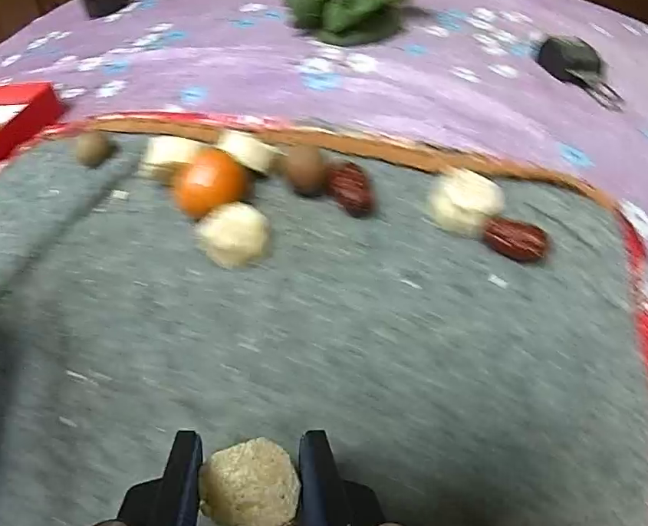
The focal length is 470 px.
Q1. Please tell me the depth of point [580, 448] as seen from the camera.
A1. 143 mm

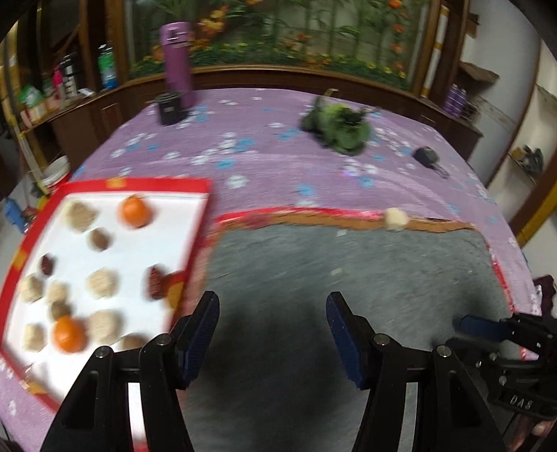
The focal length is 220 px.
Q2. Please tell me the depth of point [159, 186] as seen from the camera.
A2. 232 mm

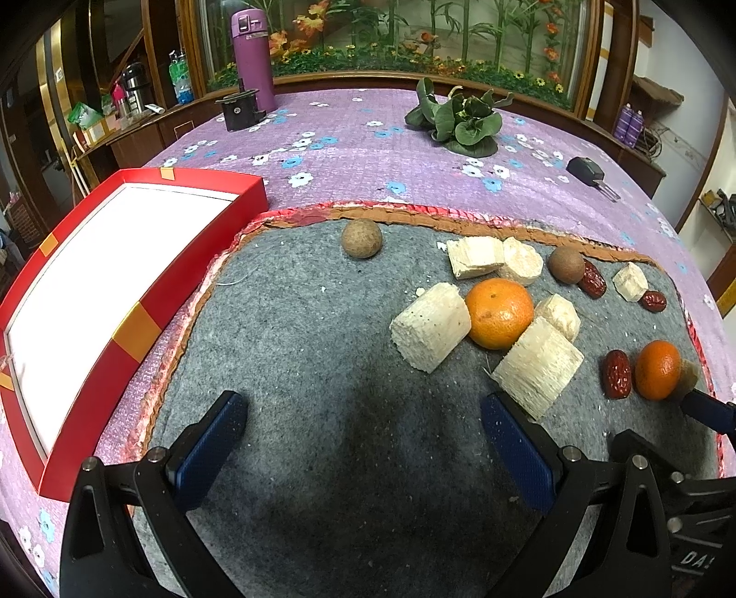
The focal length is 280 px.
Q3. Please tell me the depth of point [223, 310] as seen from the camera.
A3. 134 mm

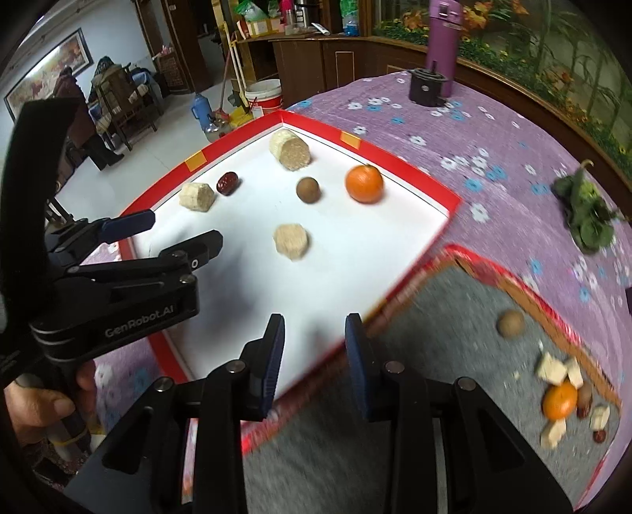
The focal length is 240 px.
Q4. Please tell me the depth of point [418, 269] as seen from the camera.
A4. 169 mm

